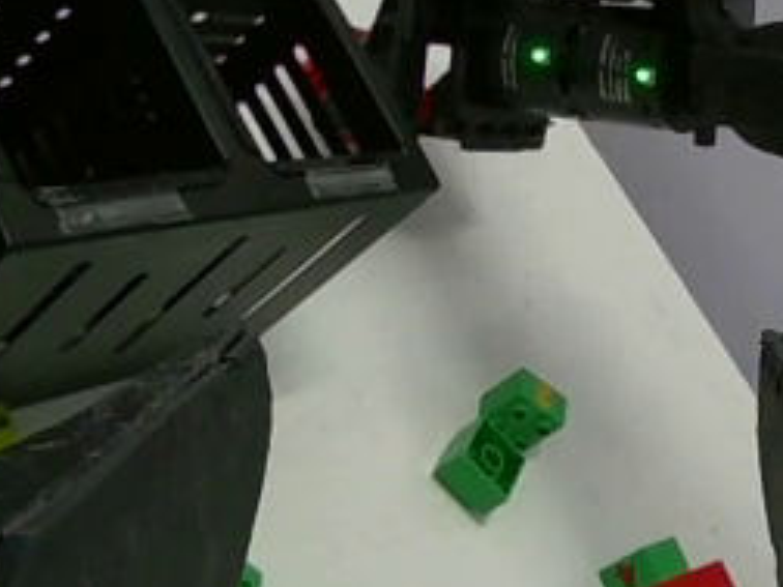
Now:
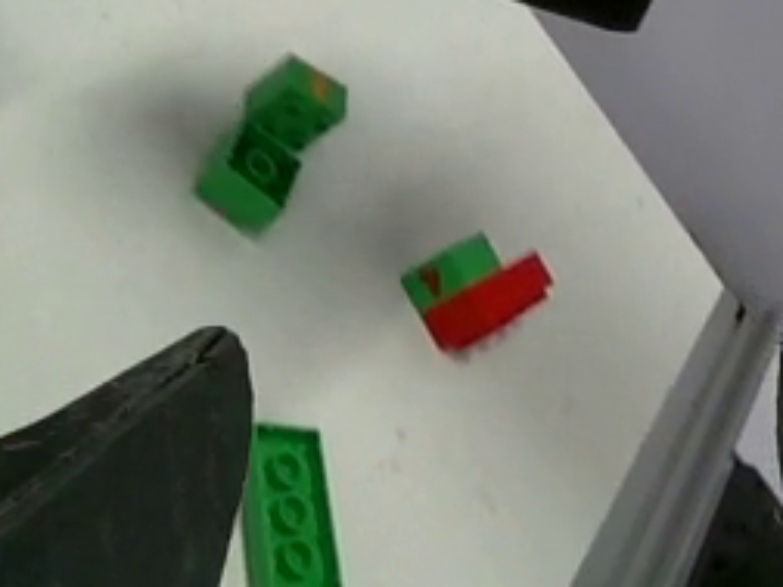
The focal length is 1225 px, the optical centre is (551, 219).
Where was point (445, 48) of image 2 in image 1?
[650, 375]
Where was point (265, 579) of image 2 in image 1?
out of view
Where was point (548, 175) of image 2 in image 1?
[736, 497]
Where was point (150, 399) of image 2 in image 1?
on the gripper
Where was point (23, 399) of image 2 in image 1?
out of view
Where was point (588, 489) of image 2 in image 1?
out of view
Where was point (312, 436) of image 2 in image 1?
out of view
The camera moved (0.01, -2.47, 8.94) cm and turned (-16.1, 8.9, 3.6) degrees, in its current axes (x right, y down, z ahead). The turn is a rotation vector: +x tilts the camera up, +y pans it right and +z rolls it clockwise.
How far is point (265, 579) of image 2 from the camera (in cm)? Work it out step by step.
In image 1: out of view, so can't triangulate
Estimated depth ≈ 40.9 cm
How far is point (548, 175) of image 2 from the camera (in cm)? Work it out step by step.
In image 1: (736, 497)
Lens distortion: small
Without the rotation = (736, 497) rotated by (16.1, -8.9, -3.6) degrees = (547, 141)
Parallax in y = 141 - 175 = -34 px
Pixels from centre = 141 - 219 = -78 px
Depth = (focal length * move down - pixels from centre * move ahead) / parallax = (1225 * (-2.47) - (-78) * 8.94) / (-34) = (-3025.75 - (-697.32)) / (-34) = -2328.43 / (-34) = 68.5 cm
